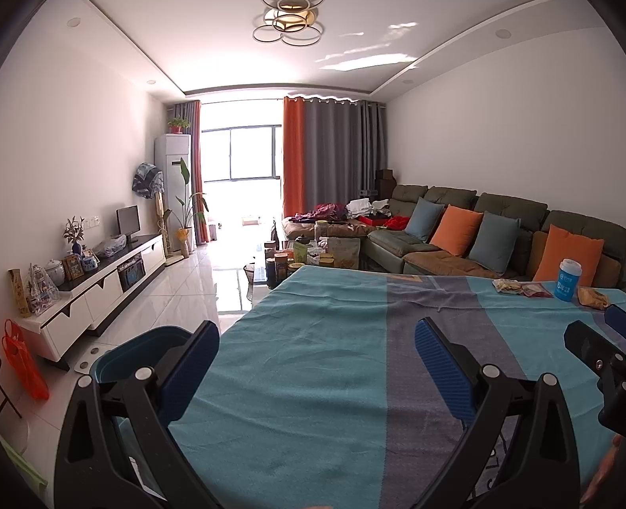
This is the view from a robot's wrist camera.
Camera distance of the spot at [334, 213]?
Its depth is about 2.73 meters.
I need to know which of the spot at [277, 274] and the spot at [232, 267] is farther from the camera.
The spot at [232, 267] is the farther one.
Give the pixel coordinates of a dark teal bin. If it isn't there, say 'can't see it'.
[128, 359]
